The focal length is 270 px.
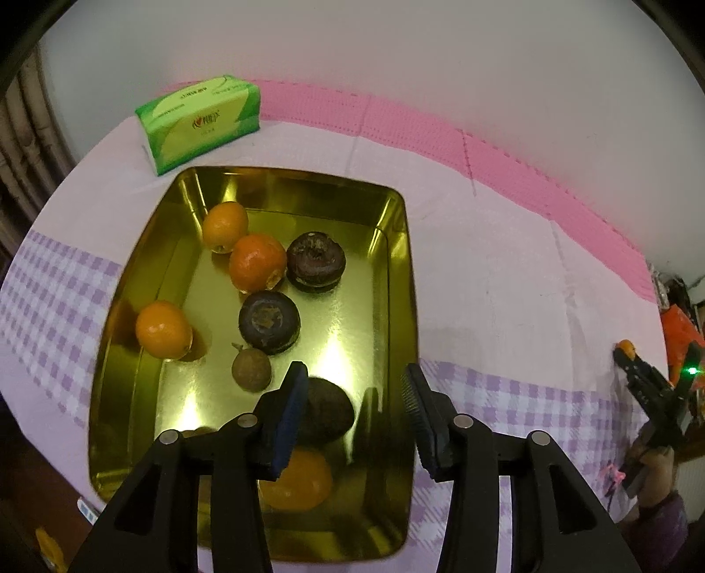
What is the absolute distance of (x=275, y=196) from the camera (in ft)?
0.712

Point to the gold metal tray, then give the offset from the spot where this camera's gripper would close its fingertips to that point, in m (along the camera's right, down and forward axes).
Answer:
[397,282], offset (0.033, -0.046, 0.066)

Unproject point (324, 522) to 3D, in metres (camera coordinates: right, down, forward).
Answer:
(-0.019, 0.153, 0.138)

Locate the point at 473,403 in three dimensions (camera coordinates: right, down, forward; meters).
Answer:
(0.099, 0.086, 0.193)

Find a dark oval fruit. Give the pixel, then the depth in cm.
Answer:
(328,412), 15.0 cm

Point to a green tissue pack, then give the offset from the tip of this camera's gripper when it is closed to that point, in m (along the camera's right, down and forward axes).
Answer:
(201, 121), offset (-0.168, -0.231, 0.089)

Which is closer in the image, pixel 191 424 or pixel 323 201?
pixel 191 424

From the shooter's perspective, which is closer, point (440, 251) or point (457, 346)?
point (457, 346)

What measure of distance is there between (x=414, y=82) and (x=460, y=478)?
1.640 feet

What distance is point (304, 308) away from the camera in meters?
0.203

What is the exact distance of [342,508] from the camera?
14.5 cm

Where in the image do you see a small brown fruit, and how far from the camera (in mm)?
(251, 368), 158 mm

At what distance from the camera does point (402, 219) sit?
19.5 cm

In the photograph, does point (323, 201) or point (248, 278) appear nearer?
point (248, 278)

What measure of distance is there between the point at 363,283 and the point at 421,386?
13.7 centimetres

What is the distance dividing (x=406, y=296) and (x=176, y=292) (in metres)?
0.176

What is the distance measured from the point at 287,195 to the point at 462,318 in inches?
7.35

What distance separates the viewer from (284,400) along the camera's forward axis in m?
0.086

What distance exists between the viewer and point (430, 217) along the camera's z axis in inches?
10.71

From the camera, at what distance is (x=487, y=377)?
20.6cm

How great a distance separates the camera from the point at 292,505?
0.384ft
